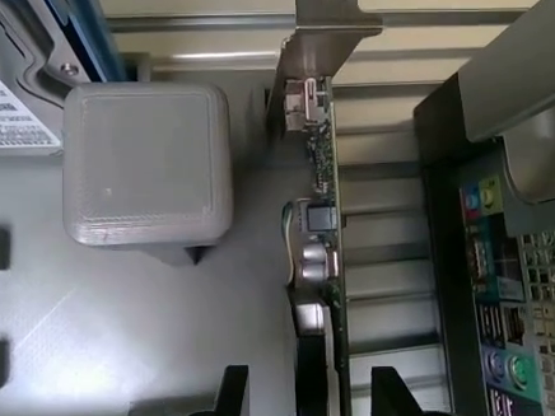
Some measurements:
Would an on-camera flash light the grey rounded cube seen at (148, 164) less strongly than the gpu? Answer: no
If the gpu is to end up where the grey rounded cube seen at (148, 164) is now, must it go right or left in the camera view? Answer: left
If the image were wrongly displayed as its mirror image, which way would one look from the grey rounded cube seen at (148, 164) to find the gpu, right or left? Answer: left
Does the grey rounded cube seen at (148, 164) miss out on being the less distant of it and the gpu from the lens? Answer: no
